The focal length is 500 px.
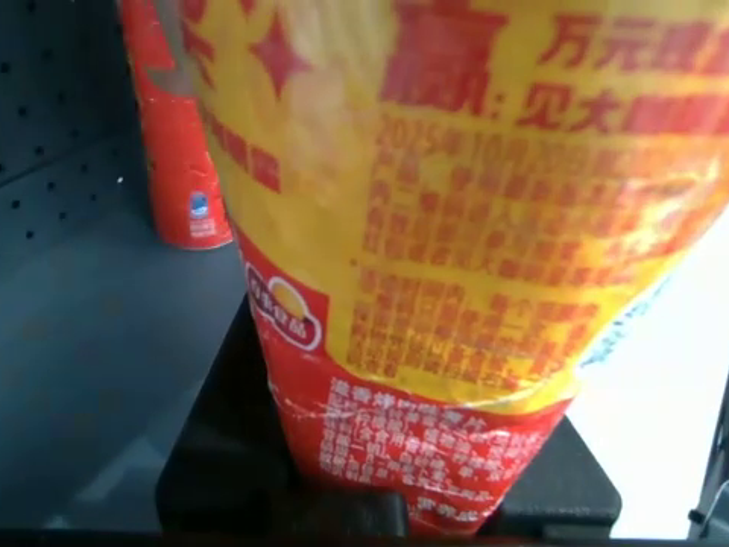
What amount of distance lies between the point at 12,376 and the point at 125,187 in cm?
15.8

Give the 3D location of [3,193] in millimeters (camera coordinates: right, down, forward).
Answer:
(-209, -47, 269)

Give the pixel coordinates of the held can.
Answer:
(439,274)

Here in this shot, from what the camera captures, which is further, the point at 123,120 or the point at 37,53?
the point at 123,120

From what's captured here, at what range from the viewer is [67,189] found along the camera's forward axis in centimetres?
30.5

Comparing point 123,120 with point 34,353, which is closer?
point 34,353

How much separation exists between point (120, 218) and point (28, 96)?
0.10m

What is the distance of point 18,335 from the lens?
25.6cm

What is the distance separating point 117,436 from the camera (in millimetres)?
228

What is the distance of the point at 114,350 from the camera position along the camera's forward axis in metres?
0.26

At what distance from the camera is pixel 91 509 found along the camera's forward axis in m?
0.20

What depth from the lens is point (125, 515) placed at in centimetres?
20.5

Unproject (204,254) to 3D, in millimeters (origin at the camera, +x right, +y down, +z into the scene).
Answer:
(-106, -13, 322)

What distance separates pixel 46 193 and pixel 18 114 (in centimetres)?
5.1

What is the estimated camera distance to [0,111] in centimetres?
25.0

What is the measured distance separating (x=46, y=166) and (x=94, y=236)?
0.177 feet

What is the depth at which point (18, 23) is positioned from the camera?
241 millimetres

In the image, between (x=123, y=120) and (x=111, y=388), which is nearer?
(x=111, y=388)
